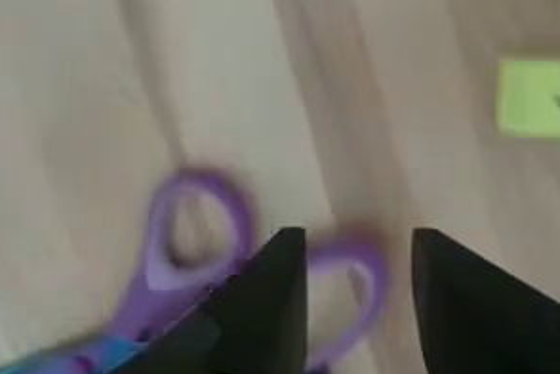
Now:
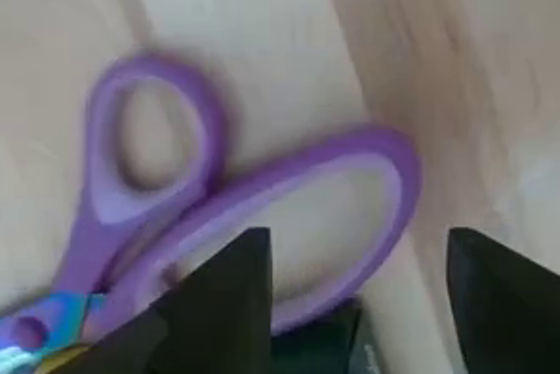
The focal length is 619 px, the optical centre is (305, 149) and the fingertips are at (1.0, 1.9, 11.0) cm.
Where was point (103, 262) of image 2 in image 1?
[148, 318]
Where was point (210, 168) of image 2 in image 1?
[234, 258]
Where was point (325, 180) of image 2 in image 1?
[316, 274]
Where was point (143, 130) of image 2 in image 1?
[186, 225]
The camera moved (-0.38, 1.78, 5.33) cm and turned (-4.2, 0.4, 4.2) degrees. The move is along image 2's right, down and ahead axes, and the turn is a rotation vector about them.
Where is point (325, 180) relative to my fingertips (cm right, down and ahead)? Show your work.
Same point in image 1: (316, 274)
Lens distortion: small
With the camera's turn undone = (316, 274) rotated by (4.2, -0.4, -4.2) degrees = (319, 226)
Shift in y = 226 - 180 = 46 px
Pixels from centre = 226 - 149 = 77 px
Depth = (focal length · move down - pixels from centre · move ahead) / shift = (619 · 1.78 - 77 · 5.33) / 46 = (1101.82 - 410.41) / 46 = 691.41 / 46 = 15.0 cm
Right of the camera = (x - centre x) · depth / focal length = (325 - 305) · 15.0 / 619 = 0.5 cm
Down from the camera = (y - centre y) · depth / focal length = (180 - 149) · 15.0 / 619 = 0.8 cm
Offset = (right, down, depth) - fingertips = (0.5, 0.8, 15.0) - (1.0, 1.9, 11.0) = (-0.5, -1.1, 4.0) cm
Is that point where the fingertips would close? no
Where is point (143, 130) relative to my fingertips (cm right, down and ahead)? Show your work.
Same point in image 1: (186, 225)
Lens distortion: small
With the camera's turn undone = (186, 225) rotated by (4.2, -0.4, -4.2) degrees = (187, 188)
Shift in y = 188 - 130 = 58 px
Pixels from centre = 188 - 149 = 39 px
Depth = (focal length · move down - pixels from centre · move ahead) / shift = (619 · 1.78 - 39 · 5.33) / 58 = (1101.82 - 207.87) / 58 = 893.95 / 58 = 15.4 cm
Right of the camera = (x - centre x) · depth / focal length = (143 - 305) · 15.4 / 619 = -4.0 cm
Down from the camera = (y - centre y) · depth / focal length = (130 - 149) · 15.4 / 619 = -0.5 cm
Offset = (right, down, depth) - fingertips = (-4.0, -0.5, 15.4) - (1.0, 1.9, 11.0) = (-5.0, -2.4, 4.4) cm
Is that point where the fingertips would close? no
